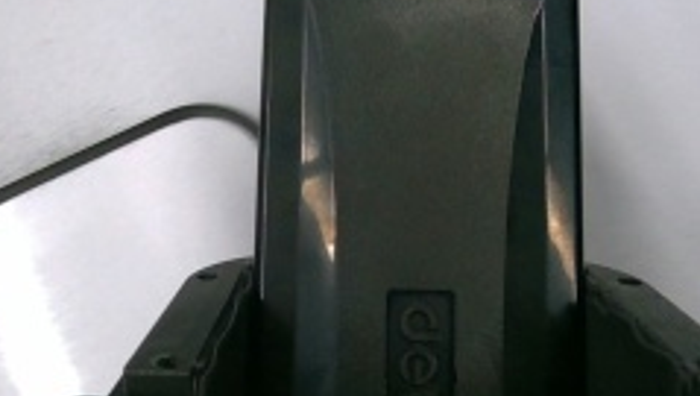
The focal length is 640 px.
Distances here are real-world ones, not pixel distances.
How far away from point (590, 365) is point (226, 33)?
0.404ft

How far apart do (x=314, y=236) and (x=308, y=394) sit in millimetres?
20

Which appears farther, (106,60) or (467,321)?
(106,60)

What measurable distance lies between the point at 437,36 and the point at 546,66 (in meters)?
0.015

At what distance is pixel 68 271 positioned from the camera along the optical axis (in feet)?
0.471

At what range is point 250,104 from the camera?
159 mm

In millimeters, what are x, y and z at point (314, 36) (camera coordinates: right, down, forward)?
(-5, -21, 86)

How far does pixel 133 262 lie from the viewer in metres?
0.144

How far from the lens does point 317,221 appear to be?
0.081m

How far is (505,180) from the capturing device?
83 millimetres

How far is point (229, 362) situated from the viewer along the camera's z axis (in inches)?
2.83

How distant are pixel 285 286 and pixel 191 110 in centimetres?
8.8

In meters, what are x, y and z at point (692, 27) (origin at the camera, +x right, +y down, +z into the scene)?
(0.087, -0.043, 0.166)

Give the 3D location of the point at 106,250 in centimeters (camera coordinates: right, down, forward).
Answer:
(-5.6, 1.2, 14.5)

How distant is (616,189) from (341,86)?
95 millimetres

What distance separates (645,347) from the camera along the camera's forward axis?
6.9 centimetres

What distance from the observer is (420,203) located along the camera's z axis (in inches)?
3.23

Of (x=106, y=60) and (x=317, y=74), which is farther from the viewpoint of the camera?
(x=106, y=60)

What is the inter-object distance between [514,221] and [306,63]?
0.112 ft

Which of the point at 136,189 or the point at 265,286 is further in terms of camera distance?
the point at 136,189

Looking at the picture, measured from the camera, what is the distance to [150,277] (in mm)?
143
